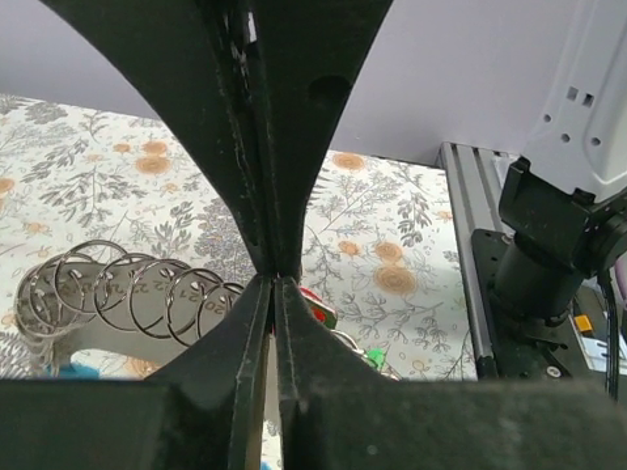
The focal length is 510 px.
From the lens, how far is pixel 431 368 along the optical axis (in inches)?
15.70

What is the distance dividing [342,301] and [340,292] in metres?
0.011

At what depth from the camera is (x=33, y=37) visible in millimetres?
695

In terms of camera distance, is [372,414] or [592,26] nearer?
[372,414]

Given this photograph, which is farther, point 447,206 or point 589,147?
point 447,206

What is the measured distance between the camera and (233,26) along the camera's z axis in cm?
7.9

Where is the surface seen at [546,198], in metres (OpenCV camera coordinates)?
(0.164, -0.026, 0.368)

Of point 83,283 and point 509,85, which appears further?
point 509,85

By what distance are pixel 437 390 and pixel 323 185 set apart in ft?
1.844

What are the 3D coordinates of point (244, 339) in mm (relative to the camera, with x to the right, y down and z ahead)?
(-13, 20, 96)

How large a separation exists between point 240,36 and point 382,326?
369 millimetres

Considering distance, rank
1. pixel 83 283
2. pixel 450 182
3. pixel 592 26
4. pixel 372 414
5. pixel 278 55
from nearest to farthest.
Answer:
pixel 372 414
pixel 278 55
pixel 83 283
pixel 592 26
pixel 450 182

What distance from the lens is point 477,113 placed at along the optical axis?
2.295 feet

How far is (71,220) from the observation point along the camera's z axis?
47.9 centimetres

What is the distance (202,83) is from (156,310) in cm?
8.7

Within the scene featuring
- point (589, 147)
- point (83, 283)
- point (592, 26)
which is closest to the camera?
point (83, 283)

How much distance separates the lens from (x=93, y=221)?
1.582ft

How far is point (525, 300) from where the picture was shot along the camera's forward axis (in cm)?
43.2

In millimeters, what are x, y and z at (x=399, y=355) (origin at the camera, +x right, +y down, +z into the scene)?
(67, 94, 405)

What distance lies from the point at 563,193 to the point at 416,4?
37.4cm

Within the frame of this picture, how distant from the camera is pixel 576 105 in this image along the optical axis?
320 mm

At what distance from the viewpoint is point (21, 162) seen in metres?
0.547

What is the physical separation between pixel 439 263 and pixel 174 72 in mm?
450
